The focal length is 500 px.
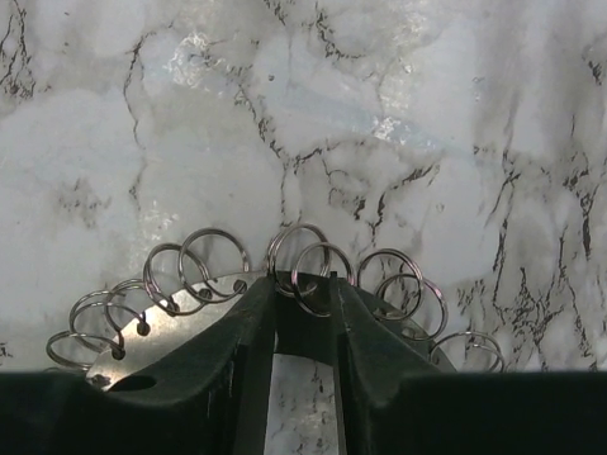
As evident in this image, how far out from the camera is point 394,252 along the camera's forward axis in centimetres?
15.8

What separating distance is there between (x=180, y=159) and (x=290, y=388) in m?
0.083

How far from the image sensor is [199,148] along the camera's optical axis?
0.520ft

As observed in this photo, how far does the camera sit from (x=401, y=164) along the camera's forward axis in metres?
0.156

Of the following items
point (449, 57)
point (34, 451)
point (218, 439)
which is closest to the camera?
point (34, 451)

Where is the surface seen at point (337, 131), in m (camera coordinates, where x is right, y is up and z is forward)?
(0.011, 0.030, 0.156)

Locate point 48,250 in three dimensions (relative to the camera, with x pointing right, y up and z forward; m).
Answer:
(-0.083, -0.007, 0.165)

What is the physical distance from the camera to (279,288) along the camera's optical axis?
6.24 inches

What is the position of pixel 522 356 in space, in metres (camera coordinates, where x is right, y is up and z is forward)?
(0.073, -0.043, 0.162)

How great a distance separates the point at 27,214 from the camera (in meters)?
0.163

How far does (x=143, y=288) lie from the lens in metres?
0.164

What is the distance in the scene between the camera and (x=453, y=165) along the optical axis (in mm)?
156

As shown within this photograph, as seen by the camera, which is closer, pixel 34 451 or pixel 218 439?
pixel 34 451

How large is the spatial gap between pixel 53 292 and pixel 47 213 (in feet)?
0.085

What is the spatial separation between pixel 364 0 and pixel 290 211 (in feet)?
0.225

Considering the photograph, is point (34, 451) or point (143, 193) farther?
point (143, 193)

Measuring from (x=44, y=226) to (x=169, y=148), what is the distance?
48mm

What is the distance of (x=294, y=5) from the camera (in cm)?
15.2

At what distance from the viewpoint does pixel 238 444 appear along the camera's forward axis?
0.091 metres

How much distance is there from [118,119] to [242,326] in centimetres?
8.9

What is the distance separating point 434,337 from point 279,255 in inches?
2.26

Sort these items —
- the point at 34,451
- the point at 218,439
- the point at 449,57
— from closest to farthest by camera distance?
the point at 34,451 → the point at 218,439 → the point at 449,57

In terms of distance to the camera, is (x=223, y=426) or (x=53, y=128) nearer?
(x=223, y=426)
